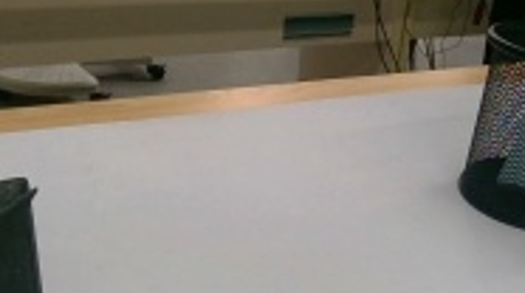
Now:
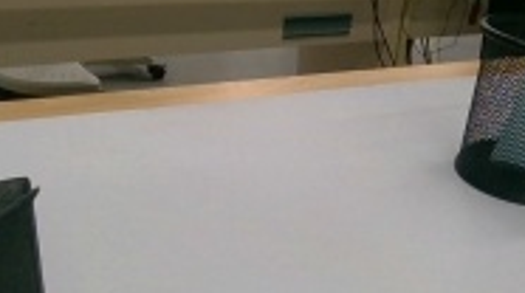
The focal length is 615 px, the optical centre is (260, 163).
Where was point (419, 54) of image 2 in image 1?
[422, 56]
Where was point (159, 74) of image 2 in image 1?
[159, 74]
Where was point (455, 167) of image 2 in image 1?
[459, 188]
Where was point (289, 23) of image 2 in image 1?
[289, 24]
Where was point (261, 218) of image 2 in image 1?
[245, 247]
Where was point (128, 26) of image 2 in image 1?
[125, 27]
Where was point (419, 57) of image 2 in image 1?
[422, 59]
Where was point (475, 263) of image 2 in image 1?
out of view
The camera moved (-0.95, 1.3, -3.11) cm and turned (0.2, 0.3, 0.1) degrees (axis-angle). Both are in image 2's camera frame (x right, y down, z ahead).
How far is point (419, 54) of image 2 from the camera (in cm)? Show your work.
Same point in image 1: (422, 56)
Lens distortion: small
Corrected for the turn = (422, 56) rotated by (-0.2, -0.3, -0.1) degrees = (418, 58)
Shift in y = 58 - 54 = 4 px, too small to triangulate
Depth ≈ 185.7 cm
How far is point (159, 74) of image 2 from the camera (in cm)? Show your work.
Same point in image 1: (159, 74)
Lens distortion: small
Corrected for the turn = (159, 74) rotated by (-0.2, -0.3, -0.1) degrees = (156, 76)
Shift in x = 156 - 159 = -3 px, too small to triangulate
Depth ≈ 225.1 cm
